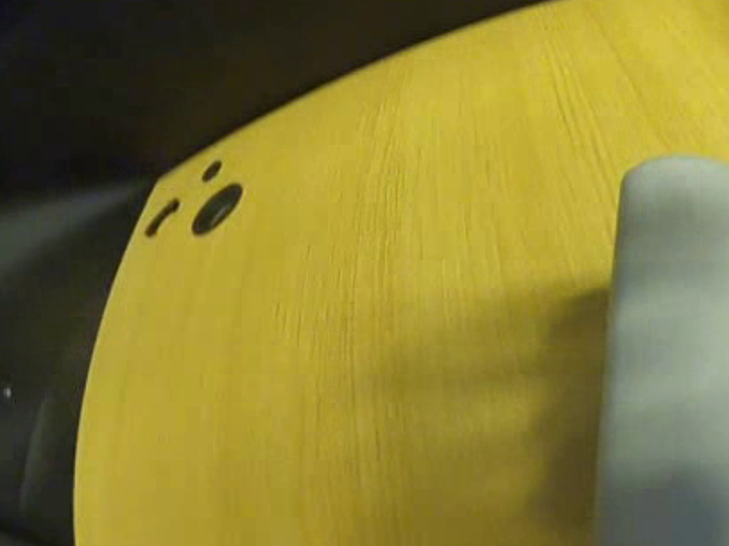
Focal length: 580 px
- What's the depth to the spot at pixel (584, 367)?
- 20.3 centimeters from the camera.
- In this photo, does the spot at pixel (613, 149) lie less than 63 centimeters from the point the shot was taken from?
- yep
- Quick check: how far is the spot at pixel (516, 480) from the spot at pixel (317, 323)?
- Somewhere around 14.6 centimeters.
- Am I right that the spot at pixel (393, 136) is closer to the camera than the spot at pixel (317, 323), or not?
- nope
- Compute the depth of the spot at pixel (468, 74) in camera coordinates.
- I'd estimate 38.1 centimeters.
- depth of the spot at pixel (362, 435)
- About 24.5 centimeters.
- Next, the distance between the spot at pixel (393, 136) and the spot at pixel (613, 149).
- 15.6 centimeters
